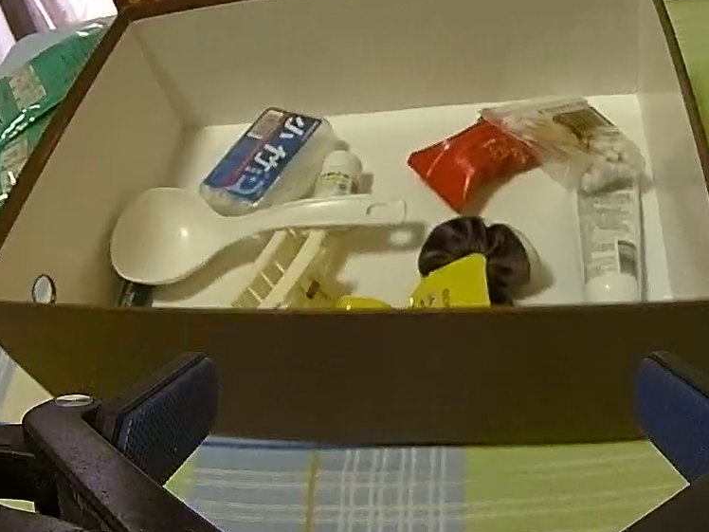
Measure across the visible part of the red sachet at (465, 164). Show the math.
Real size ≈ 5.8 cm
Edge pixels: (431, 189), (510, 134)
Size in the image = √((510 − 431)² + (189 − 134)²) = 96 px
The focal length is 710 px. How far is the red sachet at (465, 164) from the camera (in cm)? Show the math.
Distance = focal length × real size ÷ size in the image = 710 × 5.8 ÷ 96 = 42.9 cm
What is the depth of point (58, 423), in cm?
8.0
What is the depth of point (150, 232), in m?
0.423
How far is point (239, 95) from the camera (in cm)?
49.0
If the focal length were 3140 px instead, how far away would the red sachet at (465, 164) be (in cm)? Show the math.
Distance = focal length × real size ÷ size in the image = 3140 × 5.8 ÷ 96 = 189.7 cm
